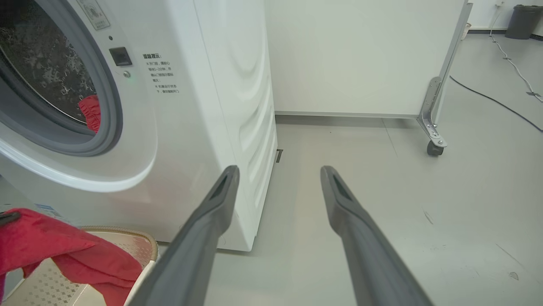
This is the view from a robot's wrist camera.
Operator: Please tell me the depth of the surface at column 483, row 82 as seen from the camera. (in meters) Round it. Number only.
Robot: 1.20
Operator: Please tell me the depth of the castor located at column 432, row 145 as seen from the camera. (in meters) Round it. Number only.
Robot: 0.72
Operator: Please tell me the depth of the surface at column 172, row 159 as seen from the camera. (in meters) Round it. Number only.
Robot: 0.33
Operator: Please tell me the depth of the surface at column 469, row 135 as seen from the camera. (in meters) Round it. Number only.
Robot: 0.81
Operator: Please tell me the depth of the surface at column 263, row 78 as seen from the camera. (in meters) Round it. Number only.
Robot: 0.58
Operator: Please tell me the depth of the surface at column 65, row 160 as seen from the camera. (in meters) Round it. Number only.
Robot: 0.41
